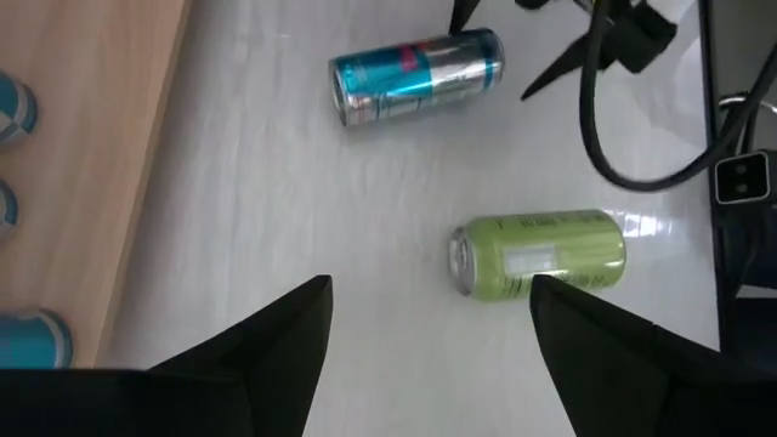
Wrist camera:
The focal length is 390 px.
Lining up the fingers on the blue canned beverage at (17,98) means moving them 23.2 cm to the left and 4.6 cm up.
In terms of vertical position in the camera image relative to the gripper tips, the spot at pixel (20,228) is further up.
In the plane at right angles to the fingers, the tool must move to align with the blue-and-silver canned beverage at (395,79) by 0.9 cm to the left and 5.6 cm up.
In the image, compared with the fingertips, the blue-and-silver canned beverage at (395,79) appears higher.
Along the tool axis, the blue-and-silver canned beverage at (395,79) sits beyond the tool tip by 20.3 cm.
